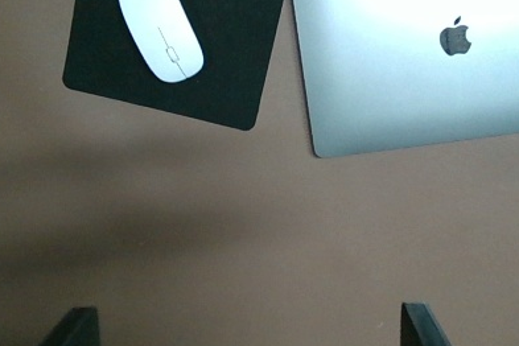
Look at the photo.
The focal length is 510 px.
Prompt: Lateral shift needed to align the end effector with the silver-grey laptop near (461, 31)? Give it in m.
Response: Should be 0.182 m right.

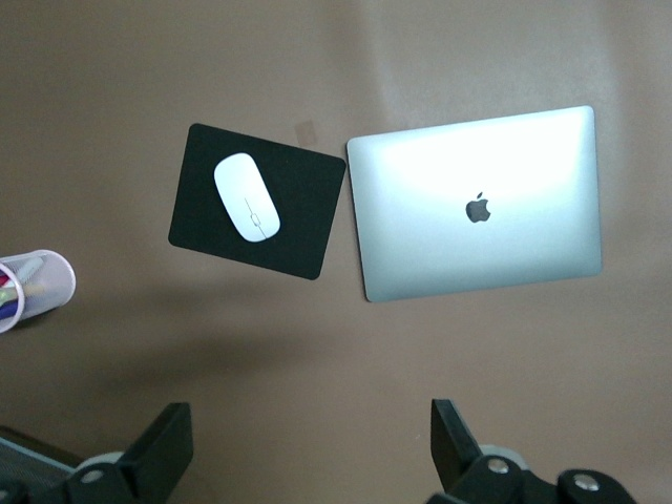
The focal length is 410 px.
Prompt: Lateral shift needed to align the end effector with the silver-grey laptop near (479, 204)? Give it in m.
Response: Should be 0.184 m right.

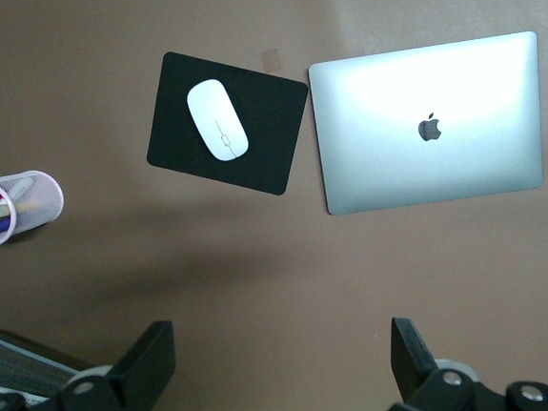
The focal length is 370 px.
Prompt: Lateral shift needed to align the end effector with the silver-grey laptop near (436, 122)? Give it in m.
Response: Should be 0.185 m right.

